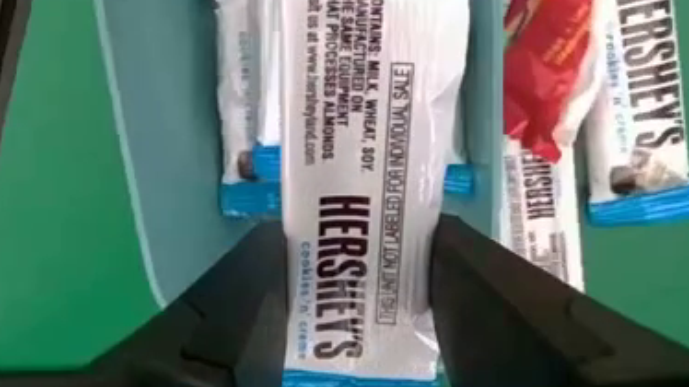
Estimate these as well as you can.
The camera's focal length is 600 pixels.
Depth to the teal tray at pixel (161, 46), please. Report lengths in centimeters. Depth: 17.5 centimeters.
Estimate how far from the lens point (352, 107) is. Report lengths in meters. Maybe 0.093 meters.
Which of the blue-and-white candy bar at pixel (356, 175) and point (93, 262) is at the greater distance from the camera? Point (93, 262), I'd say.
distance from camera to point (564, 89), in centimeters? It's about 18.6 centimeters away.
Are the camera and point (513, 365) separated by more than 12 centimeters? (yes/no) No
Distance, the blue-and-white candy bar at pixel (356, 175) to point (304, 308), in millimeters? About 25 millimeters, straight-line.
